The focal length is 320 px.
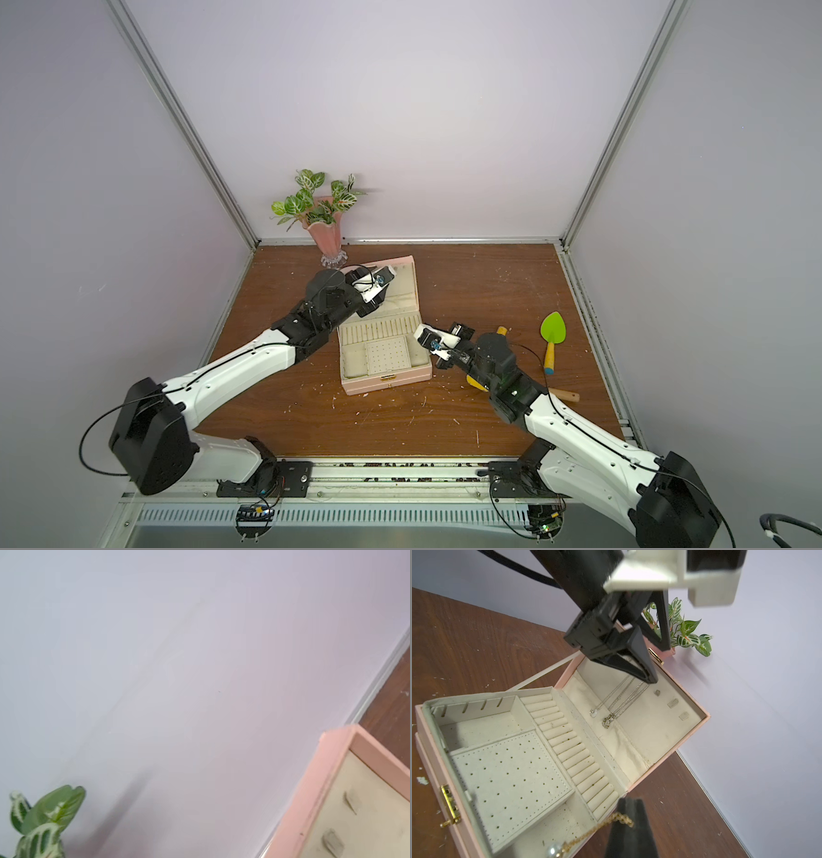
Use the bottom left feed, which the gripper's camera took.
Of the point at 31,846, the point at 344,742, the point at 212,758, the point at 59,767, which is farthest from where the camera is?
the point at 212,758

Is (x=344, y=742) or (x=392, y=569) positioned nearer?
(x=344, y=742)

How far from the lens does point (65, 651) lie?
0.421 m

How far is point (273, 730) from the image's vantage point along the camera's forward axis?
48.9 cm

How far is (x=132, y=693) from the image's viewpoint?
437mm

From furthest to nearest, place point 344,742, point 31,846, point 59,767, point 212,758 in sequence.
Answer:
point 212,758 > point 59,767 > point 31,846 > point 344,742

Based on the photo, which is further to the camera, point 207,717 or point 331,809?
point 207,717

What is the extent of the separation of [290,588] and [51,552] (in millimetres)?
270

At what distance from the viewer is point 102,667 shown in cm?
42.8

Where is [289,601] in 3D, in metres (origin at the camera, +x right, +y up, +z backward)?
(0.122, 0.135, -0.471)

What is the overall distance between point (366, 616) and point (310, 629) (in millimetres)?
110

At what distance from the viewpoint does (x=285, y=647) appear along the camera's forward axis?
478 millimetres

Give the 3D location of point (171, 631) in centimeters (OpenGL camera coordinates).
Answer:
(-3.2, 7.9, -44.1)

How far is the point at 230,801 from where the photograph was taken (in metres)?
0.482

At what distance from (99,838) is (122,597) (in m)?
0.265

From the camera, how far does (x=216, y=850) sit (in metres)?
0.484

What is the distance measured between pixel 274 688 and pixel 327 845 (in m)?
0.355

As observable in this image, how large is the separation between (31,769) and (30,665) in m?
0.103

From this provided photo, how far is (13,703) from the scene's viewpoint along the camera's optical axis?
16.44 inches

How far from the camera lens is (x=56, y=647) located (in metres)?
0.419

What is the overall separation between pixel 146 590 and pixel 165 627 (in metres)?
0.040

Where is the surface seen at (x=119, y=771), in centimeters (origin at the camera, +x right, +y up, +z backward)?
(-9.6, -7.9, -44.0)

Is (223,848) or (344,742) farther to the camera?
(223,848)
